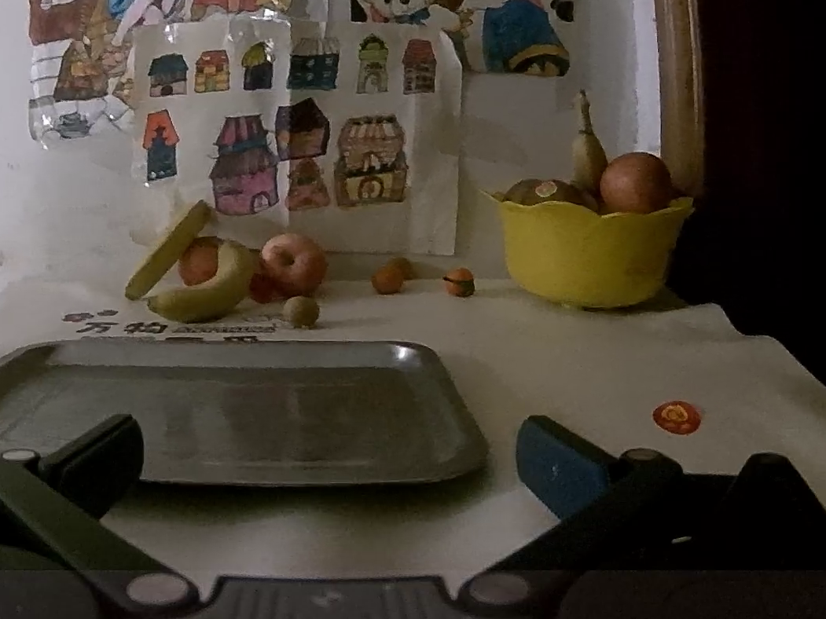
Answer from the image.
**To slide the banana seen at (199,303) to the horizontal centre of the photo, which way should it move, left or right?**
Right.

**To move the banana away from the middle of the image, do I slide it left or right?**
Left.

